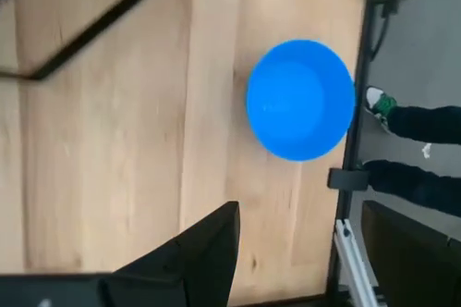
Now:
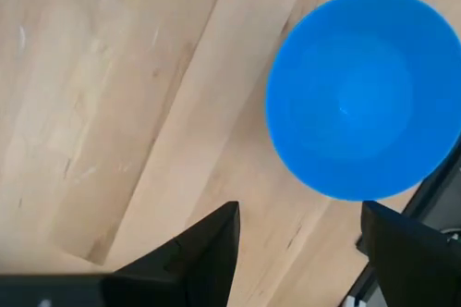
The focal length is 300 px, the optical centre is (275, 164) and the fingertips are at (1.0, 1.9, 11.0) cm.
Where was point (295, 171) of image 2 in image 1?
[281, 153]
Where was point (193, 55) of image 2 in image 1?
[185, 111]
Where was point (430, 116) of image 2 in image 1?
[335, 94]
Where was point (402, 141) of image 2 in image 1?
[326, 114]
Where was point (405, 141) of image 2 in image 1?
[328, 114]
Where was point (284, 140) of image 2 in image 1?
[265, 139]
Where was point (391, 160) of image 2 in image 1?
[325, 127]
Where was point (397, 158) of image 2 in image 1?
[328, 125]
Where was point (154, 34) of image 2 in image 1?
[156, 109]
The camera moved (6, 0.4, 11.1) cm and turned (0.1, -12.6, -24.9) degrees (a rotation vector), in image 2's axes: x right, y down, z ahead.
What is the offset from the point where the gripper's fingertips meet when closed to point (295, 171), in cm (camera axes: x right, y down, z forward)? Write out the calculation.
Same point in image 1: (281, 153)
Lens distortion: small
With the camera's turn undone = (281, 153) rotated by (-0.1, 12.6, 24.9) degrees = (350, 171)
Shift in x = 350 − 295 = 55 px
Pixels from centre = 350 − 275 = 75 px
Depth = (focal length × move right − pixels from centre × move ahead) / shift = (300 × 6 − 75 × 11.1) / 55 = (1800 − 832.5) / 55 = 967.5 / 55 = 17.6 cm
Right of the camera = (x − centre x) × depth / focal length = (295 − 275) × 17.6 / 300 = 1.2 cm
Down from the camera = (y − centre y) × depth / focal length = (171 − 164) × 17.6 / 300 = 0.4 cm
From the fingertips = (right, down, depth) − fingertips = (1.2, 0.4, 17.6) − (1.0, 1.9, 11.0) = (0.2, -1.5, 6.6) cm
If I closed now, would that point be between the fingertips? no
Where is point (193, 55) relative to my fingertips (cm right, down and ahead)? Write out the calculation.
Same point in image 1: (185, 111)
Lens distortion: small
With the camera's turn undone = (185, 111) rotated by (-0.1, 12.6, 24.9) degrees = (281, 95)
Shift in x = 281 − 193 = 88 px
Pixels from centre = 281 − 275 = 6 px
Depth = (focal length × move right − pixels from centre × move ahead) / shift = (300 × 6 − 6 × 11.1) / 88 = (1800 − 66.6) / 88 = 1733.4 / 88 = 19.7 cm
Right of the camera = (x − centre x) × depth / focal length = (193 − 275) × 19.7 / 300 = -5.4 cm
Down from the camera = (y − centre y) × depth / focal length = (55 − 164) × 19.7 / 300 = -7.2 cm
From the fingertips = (right, down, depth) − fingertips = (-5.4, -7.2, 19.7) − (1.0, 1.9, 11.0) = (-6.4, -9.1, 8.7) cm
If I closed now, would that point be between the fingertips? no
